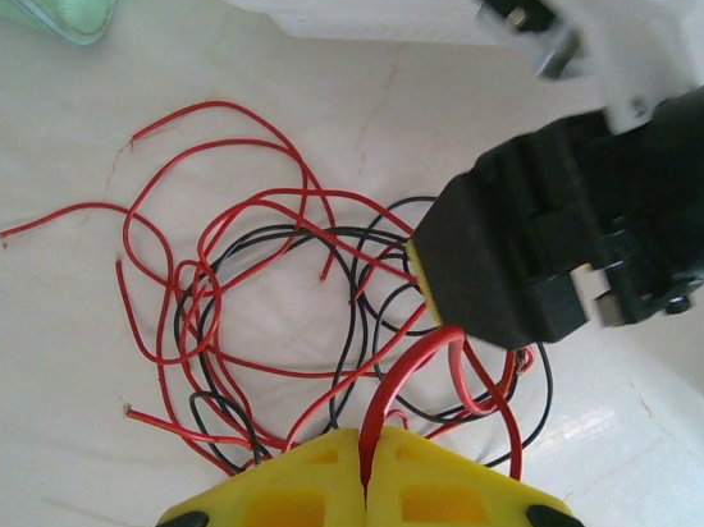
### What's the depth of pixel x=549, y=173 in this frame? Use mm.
about 138 mm

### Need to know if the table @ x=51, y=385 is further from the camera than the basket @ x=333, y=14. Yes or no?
yes

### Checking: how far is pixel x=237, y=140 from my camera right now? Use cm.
about 33.1 cm

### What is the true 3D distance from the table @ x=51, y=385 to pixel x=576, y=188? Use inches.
about 12.8 in

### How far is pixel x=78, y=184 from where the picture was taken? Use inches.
about 12.7 in

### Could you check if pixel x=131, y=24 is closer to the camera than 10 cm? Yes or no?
no

